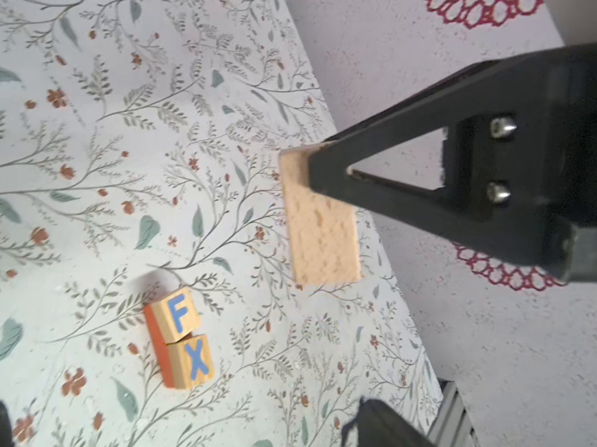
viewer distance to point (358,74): 70.7 centimeters
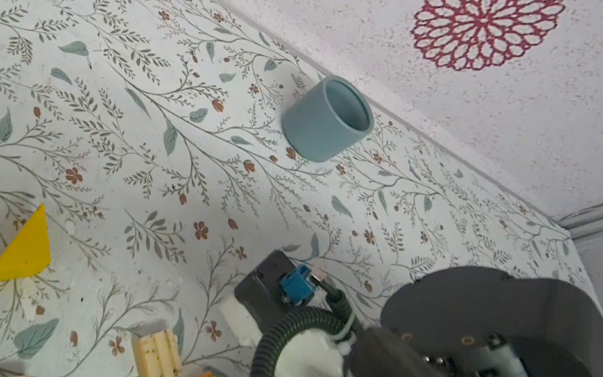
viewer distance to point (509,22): 69.0 centimeters
